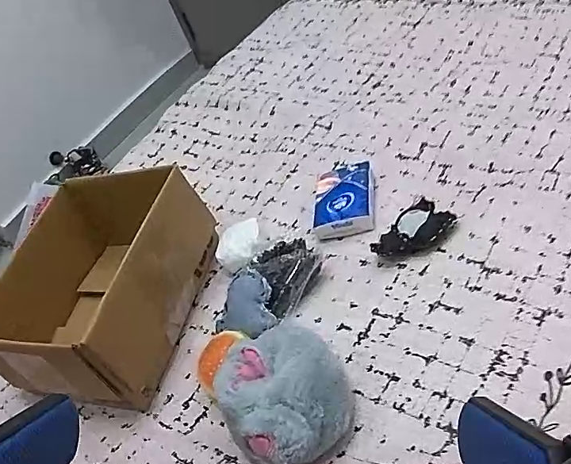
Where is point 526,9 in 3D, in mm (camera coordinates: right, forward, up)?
(311, 681, 289)

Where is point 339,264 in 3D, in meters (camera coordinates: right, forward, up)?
(0.044, 0.489, -0.027)

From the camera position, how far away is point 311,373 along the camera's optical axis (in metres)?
0.350

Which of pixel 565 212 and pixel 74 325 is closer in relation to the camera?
pixel 565 212

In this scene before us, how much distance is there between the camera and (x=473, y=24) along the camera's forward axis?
27.65 inches

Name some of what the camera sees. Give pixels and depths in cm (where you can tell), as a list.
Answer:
- dark mesh pouch (289, 260)
- blue tissue pack (345, 201): 50.8 cm
- empty cardboard box (98, 280)
- burger plush (214, 357)
- small blue plush (247, 301): 45.4 cm
- white wad (238, 239): 52.6 cm

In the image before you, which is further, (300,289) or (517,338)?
(300,289)

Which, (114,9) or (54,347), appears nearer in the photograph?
(54,347)

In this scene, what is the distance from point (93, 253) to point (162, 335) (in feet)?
0.606

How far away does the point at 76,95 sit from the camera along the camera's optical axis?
5.471 ft

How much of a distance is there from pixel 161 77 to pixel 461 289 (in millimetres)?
1686

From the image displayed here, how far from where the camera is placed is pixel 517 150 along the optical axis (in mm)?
494

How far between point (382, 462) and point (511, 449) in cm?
25.9

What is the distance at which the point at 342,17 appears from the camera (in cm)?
83.9

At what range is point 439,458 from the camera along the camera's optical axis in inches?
12.92

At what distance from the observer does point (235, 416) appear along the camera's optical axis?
341 millimetres

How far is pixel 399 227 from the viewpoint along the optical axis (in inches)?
18.21

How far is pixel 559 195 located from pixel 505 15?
0.361m
